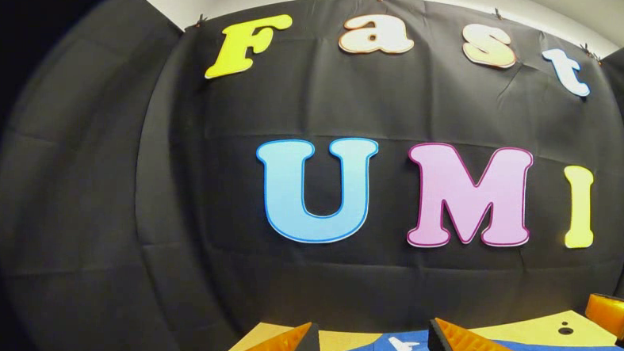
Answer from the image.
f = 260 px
Input: What distance is point (511, 121) from the camera at (centimetres)? Round it.
Output: 57 cm
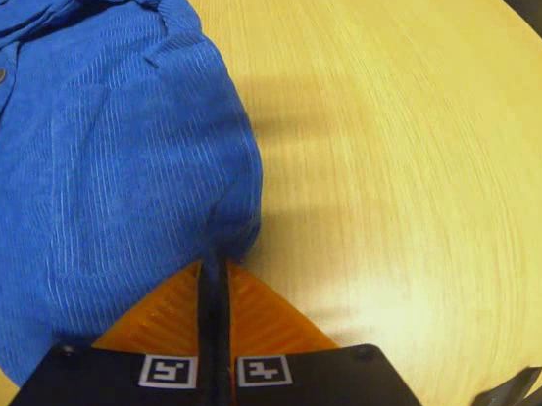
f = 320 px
Input: What distance is point (356, 355) from the camera at (centimetres)? Round it.
Output: 8 cm
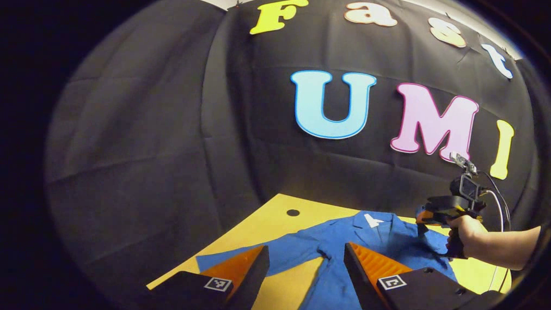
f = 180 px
Input: What distance is point (382, 168) from the camera at (centimetres)? Round it.
Output: 54 cm
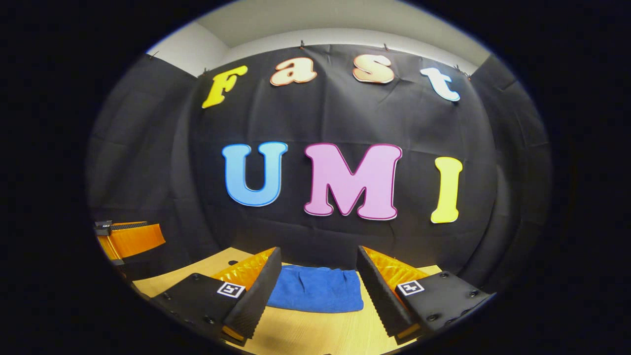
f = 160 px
Input: What distance is point (212, 131) from the camera at (centimetres)? Round it.
Output: 68 cm
